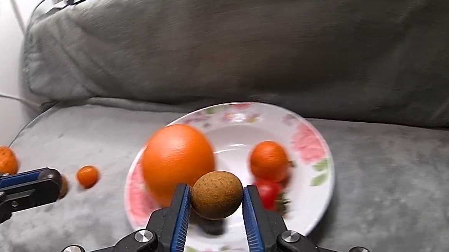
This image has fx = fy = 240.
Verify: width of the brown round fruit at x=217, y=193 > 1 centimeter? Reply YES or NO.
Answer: YES
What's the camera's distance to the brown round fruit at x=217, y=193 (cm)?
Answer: 11.1 centimeters
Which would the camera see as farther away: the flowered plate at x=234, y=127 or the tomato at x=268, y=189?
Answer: the flowered plate
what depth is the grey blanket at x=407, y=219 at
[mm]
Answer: 139 millimeters
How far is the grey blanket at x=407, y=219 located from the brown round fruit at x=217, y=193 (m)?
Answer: 0.169 meters
